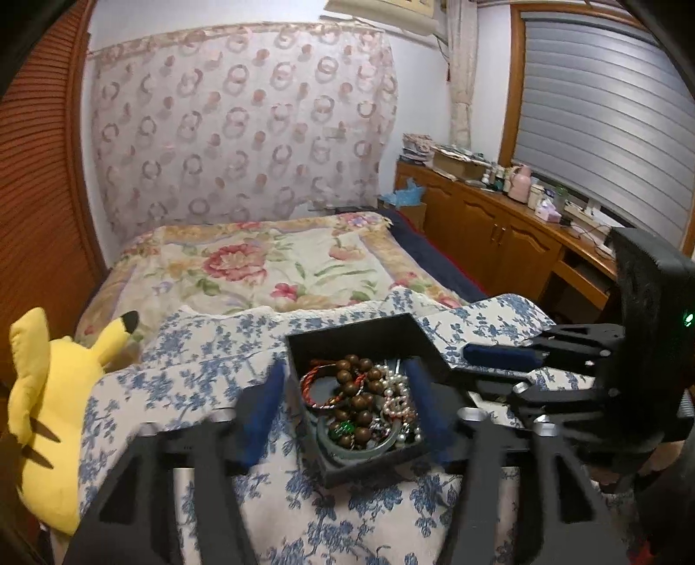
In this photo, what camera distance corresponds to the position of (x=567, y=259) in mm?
984

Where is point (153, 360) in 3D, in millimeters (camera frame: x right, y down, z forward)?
(-407, 137, 442)

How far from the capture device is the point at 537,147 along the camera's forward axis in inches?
50.02

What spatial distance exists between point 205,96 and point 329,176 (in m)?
1.142

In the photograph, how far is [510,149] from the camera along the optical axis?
1.460m

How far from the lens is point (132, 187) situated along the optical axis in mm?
1320

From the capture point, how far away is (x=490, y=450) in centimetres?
6.0

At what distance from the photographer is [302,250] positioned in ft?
3.512

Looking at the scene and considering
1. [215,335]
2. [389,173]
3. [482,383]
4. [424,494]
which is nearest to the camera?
[482,383]

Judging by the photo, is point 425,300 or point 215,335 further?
point 425,300

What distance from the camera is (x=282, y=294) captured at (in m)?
0.820

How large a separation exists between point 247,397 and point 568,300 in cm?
162.8

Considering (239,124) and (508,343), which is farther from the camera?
(239,124)

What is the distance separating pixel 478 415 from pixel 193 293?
2.933ft

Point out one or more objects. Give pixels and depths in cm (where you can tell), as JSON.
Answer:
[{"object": "blue-flowered white cloth", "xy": [208, 373], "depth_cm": 24.9}, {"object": "green bangle", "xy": [360, 450]}, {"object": "open jewelry box", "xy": [369, 343], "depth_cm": 26.8}, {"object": "small green stone", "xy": [345, 428], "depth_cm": 20.1}, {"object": "red braided cord", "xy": [309, 380]}, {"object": "yellow plush toy", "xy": [48, 417]}]

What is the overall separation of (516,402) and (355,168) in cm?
210.7

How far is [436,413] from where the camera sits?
0.086 metres

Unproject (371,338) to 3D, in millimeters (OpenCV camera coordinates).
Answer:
(24, 43, 265)
